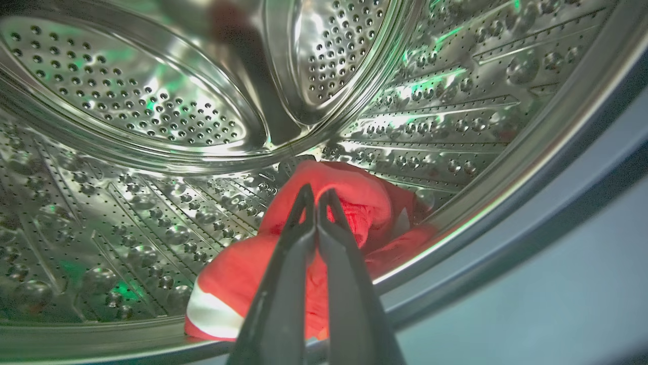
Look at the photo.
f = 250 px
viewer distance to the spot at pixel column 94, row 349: 13 centimeters
